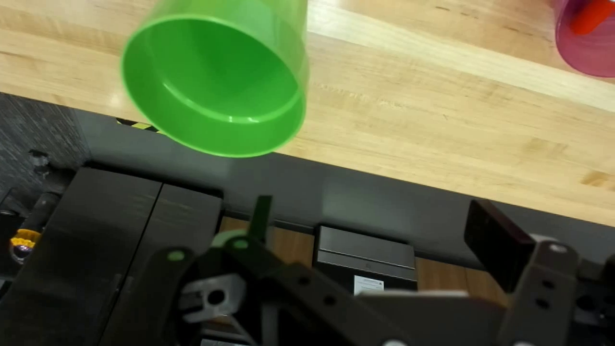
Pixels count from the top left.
What's the z-distance of the spot at pixel [85, 266] from the camera? I need it in feet.
Answer: 6.6
In this image, which is closer: the spot at pixel [18, 199] or the spot at pixel [343, 99]?
Answer: spot at pixel [343, 99]
Report the depth value at the spot at pixel [370, 209]. I need it in feet.
Answer: 7.4
What's the z-distance of the spot at pixel [360, 246] from the camera? I need it in feet.
Answer: 8.1
